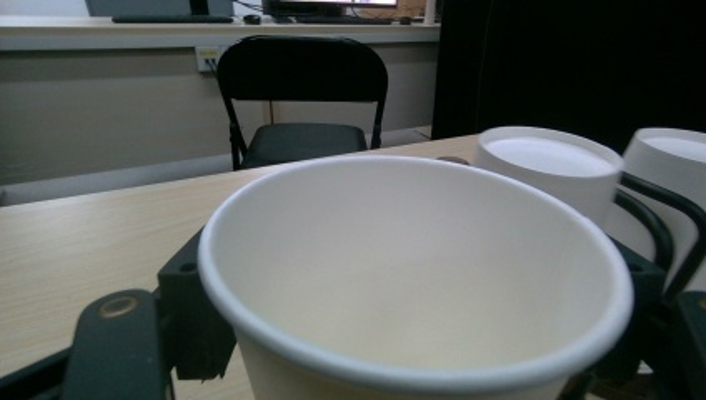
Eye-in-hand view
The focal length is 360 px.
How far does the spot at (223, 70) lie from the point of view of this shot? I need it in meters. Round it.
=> approximately 0.90 meters
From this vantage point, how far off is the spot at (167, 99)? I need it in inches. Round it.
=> approximately 51 inches
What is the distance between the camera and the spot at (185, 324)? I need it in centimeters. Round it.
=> approximately 7 centimeters
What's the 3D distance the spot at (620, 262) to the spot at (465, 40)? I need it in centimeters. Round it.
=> approximately 149 centimeters
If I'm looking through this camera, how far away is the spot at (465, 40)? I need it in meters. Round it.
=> approximately 1.36 meters
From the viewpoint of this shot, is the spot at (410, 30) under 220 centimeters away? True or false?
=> true
